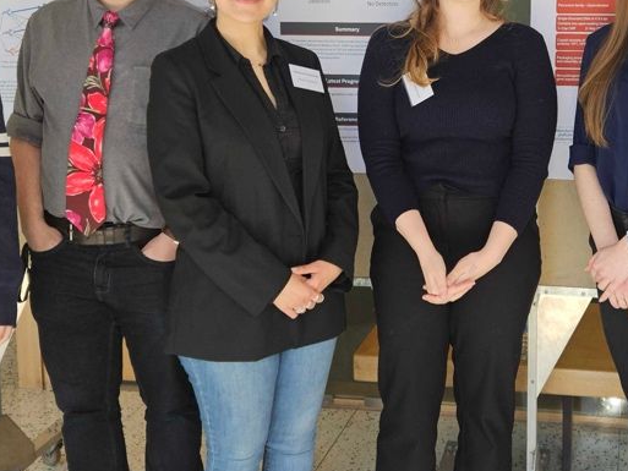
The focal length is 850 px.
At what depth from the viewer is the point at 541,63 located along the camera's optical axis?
2093mm

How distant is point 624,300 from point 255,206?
950 millimetres

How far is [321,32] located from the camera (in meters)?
2.83

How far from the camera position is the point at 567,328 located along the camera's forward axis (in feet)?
8.82

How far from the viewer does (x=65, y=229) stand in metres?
2.54

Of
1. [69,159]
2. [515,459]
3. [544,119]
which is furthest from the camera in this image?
[515,459]

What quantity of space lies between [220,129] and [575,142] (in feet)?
3.03

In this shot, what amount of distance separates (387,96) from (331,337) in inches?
25.3

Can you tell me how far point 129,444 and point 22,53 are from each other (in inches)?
65.3

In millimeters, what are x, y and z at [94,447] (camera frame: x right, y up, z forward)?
(-611, -599, 2744)

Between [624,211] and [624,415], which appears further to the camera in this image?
[624,415]

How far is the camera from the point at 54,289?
2585 mm

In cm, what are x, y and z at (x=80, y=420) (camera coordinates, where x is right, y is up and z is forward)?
(-65, -52, 272)

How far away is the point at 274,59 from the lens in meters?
2.19

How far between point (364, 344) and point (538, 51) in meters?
1.30

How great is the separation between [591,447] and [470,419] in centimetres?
131

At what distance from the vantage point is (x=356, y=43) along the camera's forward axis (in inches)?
110

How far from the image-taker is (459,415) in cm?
230

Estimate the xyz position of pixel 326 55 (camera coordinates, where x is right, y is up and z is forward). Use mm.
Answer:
(42, 603, 2835)

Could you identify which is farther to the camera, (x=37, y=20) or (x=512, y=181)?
(x=37, y=20)

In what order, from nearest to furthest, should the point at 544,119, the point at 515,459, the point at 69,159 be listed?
1. the point at 544,119
2. the point at 69,159
3. the point at 515,459

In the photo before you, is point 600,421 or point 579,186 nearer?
point 579,186

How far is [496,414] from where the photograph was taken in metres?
2.25
